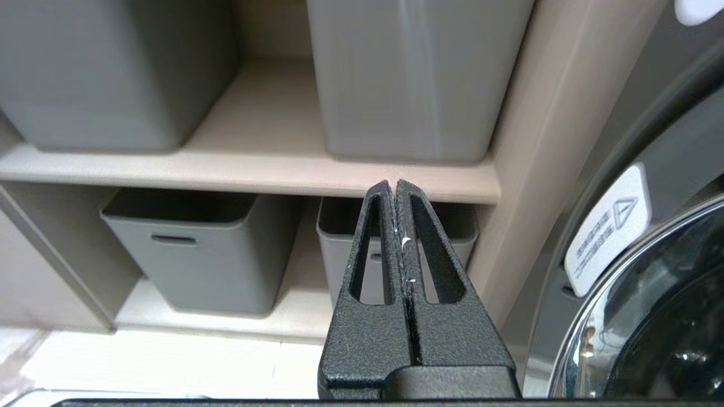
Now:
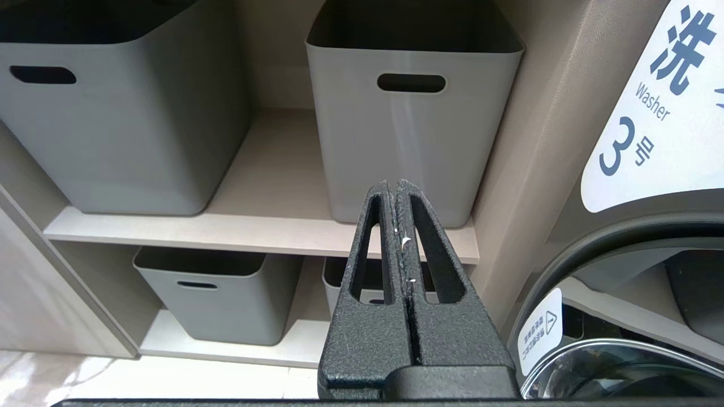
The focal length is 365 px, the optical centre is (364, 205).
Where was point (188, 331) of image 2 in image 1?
[168, 299]
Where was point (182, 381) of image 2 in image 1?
[161, 355]
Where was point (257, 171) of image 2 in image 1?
[244, 112]
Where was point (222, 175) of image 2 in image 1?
[204, 114]
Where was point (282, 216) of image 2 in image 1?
[271, 155]
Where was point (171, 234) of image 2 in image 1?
[142, 173]
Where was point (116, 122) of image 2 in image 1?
[68, 20]
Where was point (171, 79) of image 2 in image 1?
out of view
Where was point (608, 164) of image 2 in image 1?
out of view
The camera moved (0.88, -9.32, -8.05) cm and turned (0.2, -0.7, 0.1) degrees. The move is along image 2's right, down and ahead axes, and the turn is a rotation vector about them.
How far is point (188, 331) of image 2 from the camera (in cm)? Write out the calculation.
Same point in image 1: (168, 299)
Lens distortion: small
Corrected for the turn = (168, 299) rotated by (-0.2, 0.7, -0.1) degrees = (174, 300)
Disparity in y = 300 - 331 = -31 px
Pixels from centre = 300 - 205 = 95 px
Depth = (focal length × move down - pixels from centre × move ahead) / disparity = (365 × (-9.32) - 95 × (-8.05)) / (-31) = (-3401.8 - (-764.75)) / (-31) = -2637.05 / (-31) = 85.1 cm
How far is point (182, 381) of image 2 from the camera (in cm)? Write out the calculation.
Same point in image 1: (161, 355)
Lens distortion: small
Corrected for the turn = (161, 355) rotated by (-0.2, 0.7, -0.1) degrees = (167, 356)
Disparity in y = 356 - 381 = -25 px
Pixels from centre = 356 - 205 = 151 px
Depth = (focal length × move down - pixels from centre × move ahead) / disparity = (365 × (-9.32) - 151 × (-8.05)) / (-25) = (-3401.8 - (-1215.55)) / (-25) = -2186.25 / (-25) = 87.5 cm
